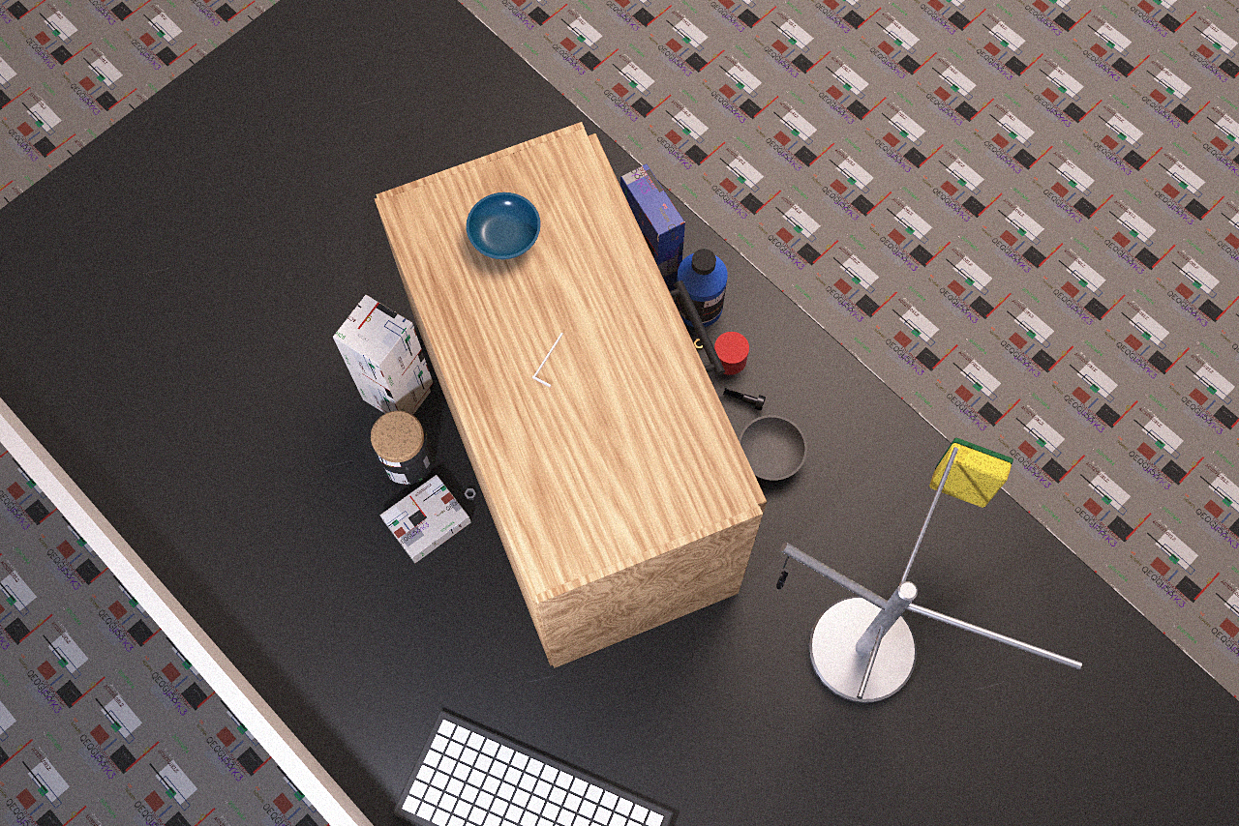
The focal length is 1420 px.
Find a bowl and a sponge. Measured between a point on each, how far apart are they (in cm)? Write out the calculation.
Bowl: pixel (503, 225), depth ≈ 154.4 cm
Sponge: pixel (972, 473), depth ≈ 155.6 cm
Gap across the image ≈ 57.7 cm
Depth gap = 155.6 - 154.4 = 1.2 cm
Total distance = √(gap across the image² + depth gap²) = √(57.7² + 1.2²) = 57.7 cm
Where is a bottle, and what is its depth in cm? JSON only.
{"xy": [703, 285], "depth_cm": 178.3}
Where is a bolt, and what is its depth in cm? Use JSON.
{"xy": [747, 398], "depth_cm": 183.0}
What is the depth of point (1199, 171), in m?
2.751
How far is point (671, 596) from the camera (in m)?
1.615
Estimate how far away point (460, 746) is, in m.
1.674
